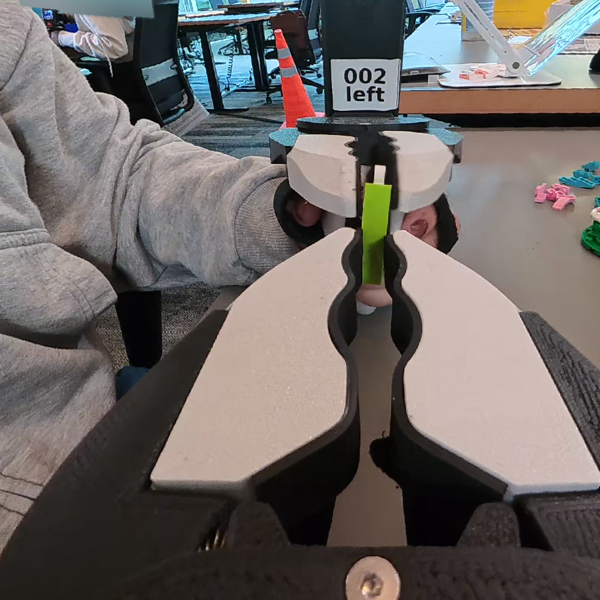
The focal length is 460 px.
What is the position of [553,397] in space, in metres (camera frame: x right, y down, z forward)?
(0.042, 0.016, 0.072)

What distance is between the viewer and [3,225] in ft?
0.92

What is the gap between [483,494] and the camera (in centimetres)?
6.4

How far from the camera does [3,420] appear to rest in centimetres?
29.0

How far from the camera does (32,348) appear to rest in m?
0.29

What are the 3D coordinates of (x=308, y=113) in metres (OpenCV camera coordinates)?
(0.095, -1.323, 3.215)

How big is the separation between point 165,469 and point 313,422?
0.071ft

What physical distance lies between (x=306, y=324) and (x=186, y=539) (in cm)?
4.2

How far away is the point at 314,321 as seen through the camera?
0.09 m

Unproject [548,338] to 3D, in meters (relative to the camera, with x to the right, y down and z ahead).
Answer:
(0.048, 0.007, 0.083)

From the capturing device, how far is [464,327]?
0.287 feet

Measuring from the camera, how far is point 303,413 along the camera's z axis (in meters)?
0.08

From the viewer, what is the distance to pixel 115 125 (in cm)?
39.0

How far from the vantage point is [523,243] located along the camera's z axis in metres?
0.33
